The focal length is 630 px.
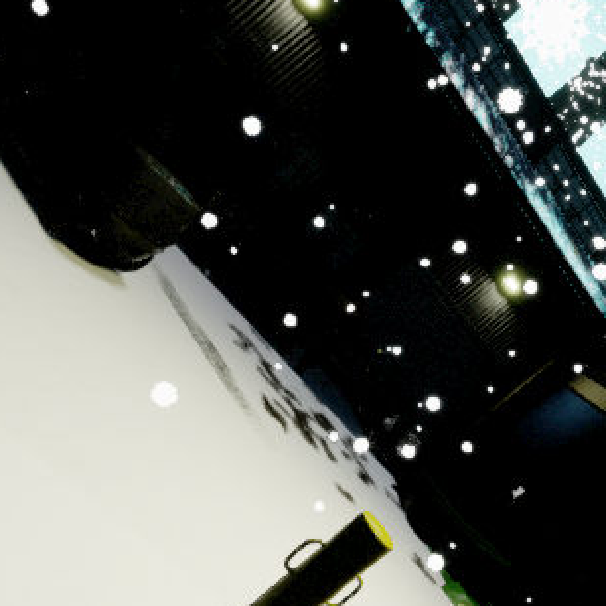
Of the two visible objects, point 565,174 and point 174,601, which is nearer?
point 174,601

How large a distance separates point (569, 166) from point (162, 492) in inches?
807

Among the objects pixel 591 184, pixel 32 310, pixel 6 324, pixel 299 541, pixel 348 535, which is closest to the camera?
pixel 348 535

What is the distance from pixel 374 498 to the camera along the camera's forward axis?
32.6ft

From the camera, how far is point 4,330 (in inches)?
175

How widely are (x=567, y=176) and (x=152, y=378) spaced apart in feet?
63.2

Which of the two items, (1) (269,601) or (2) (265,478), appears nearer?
(1) (269,601)

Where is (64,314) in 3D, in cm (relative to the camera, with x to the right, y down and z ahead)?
(-185, 12, 541)

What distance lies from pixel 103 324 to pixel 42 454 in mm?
2350

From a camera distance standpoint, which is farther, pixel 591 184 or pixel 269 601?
pixel 591 184

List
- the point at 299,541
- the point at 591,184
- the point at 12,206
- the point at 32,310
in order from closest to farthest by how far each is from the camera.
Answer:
the point at 32,310, the point at 299,541, the point at 12,206, the point at 591,184

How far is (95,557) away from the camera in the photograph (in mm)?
3131

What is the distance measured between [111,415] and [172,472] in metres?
0.61

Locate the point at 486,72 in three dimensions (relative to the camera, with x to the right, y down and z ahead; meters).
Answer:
(6.02, -7.41, 20.31)

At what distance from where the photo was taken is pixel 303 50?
1683cm

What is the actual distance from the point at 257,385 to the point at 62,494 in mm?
5690

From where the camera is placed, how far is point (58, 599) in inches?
108

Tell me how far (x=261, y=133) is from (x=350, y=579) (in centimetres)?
997

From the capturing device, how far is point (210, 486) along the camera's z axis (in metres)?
5.19

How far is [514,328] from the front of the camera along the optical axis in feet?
62.2

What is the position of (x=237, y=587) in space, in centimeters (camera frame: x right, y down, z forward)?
(-43, 196, 433)

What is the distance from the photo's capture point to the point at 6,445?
3277 mm

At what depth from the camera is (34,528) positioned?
2.97 metres
